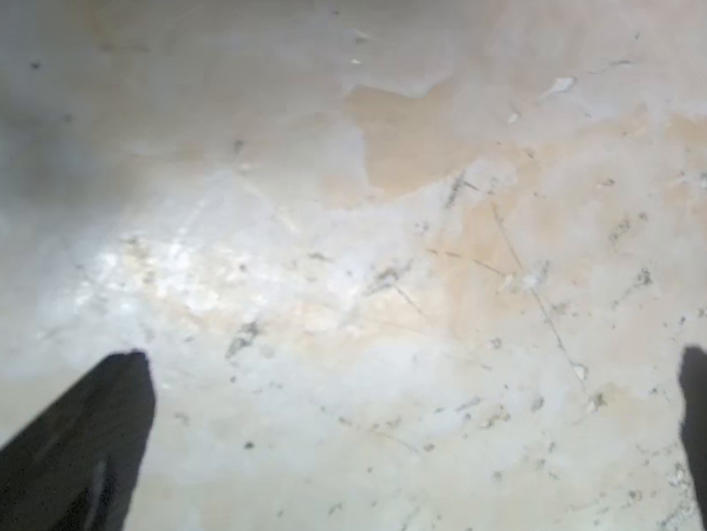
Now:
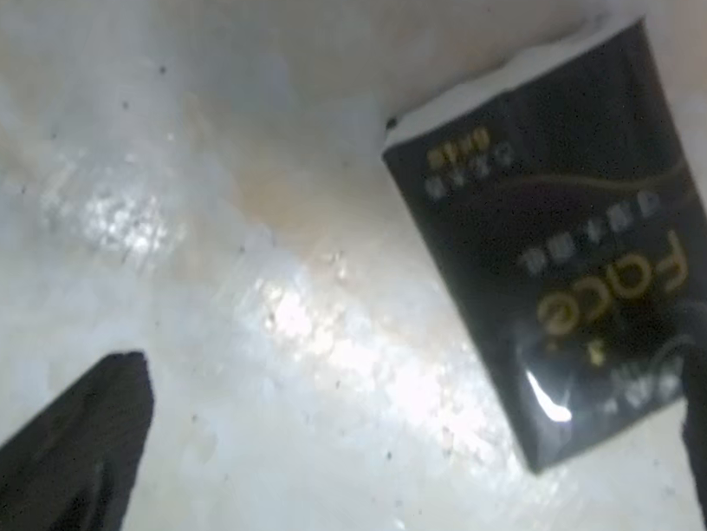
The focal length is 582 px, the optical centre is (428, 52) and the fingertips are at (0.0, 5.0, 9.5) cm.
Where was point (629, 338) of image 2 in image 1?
out of view
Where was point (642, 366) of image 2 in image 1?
out of view
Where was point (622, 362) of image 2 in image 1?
out of view
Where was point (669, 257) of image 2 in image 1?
out of view
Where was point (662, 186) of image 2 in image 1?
out of view
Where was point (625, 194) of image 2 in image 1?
out of view
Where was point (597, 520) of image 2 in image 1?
[289, 78]
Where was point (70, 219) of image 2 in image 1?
out of view
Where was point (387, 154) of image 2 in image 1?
out of view
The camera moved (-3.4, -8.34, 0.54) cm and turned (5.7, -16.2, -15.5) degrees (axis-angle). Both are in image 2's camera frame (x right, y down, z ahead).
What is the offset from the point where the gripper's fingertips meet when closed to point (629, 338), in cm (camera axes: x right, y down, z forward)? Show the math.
Same point in image 1: out of view, so can't triangulate
Estimated depth ≈ 9.8 cm
Right of the camera ≈ 3.4 cm
Down from the camera ≈ 4.5 cm
From the fingertips = (right, down, depth) - fingertips = (3.4, 4.5, 9.8) - (0.0, 5.0, 9.5) = (3.4, -0.5, 0.3) cm
Would the fingertips close on that exact spot? maybe
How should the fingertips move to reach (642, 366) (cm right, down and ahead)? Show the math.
Same point in image 1: out of view, so can't triangulate
Estimated depth ≈ 9.9 cm
Right of the camera ≈ 3.7 cm
Down from the camera ≈ 5.0 cm
From the fingertips = (right, down, depth) - fingertips = (3.7, 5.0, 9.9) - (0.0, 5.0, 9.5) = (3.7, 0.0, 0.4) cm
Would the fingertips close on that exact spot? maybe
